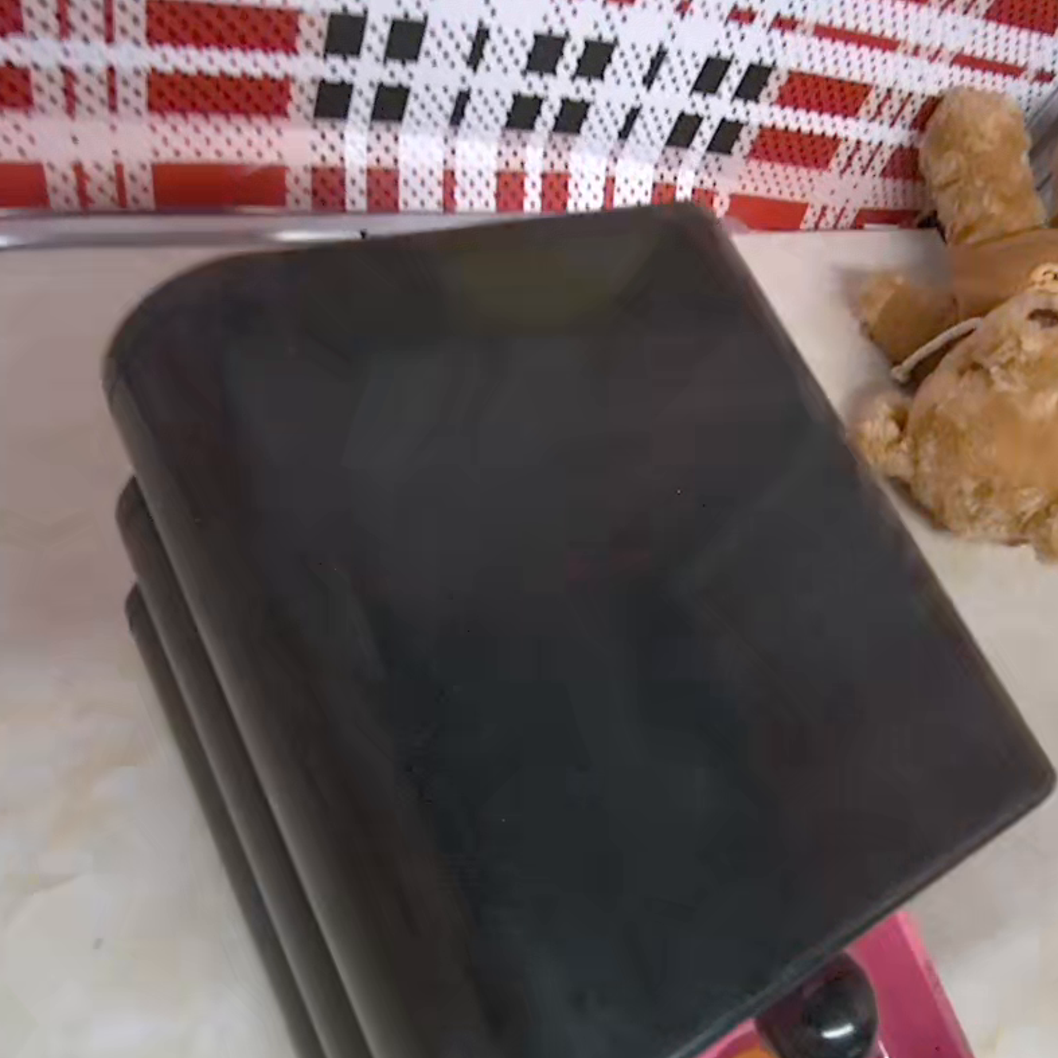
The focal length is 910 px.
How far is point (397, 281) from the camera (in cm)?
22.3
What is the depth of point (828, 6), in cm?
51.9
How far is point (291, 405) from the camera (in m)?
0.20
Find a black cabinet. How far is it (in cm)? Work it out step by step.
Position in the image: (576, 648)
Edges: (264, 252), (737, 1026)
Apparent size = sqrt((737 - 264)**2 + (1026 - 252)**2) = 907 px
True size ~ 19.1 cm
Depth = focal length * true size / apparent size = 910 * 19.1 / 907 = 19.2 cm
